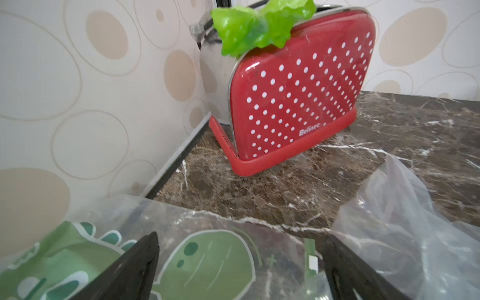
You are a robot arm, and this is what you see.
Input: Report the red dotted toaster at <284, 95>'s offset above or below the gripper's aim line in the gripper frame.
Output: Shift 0.048 metres up.
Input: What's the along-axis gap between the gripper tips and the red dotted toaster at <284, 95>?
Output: 0.166 metres in the pointing direction.
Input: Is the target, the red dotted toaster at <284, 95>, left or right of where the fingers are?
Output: Pretty sure it's right.
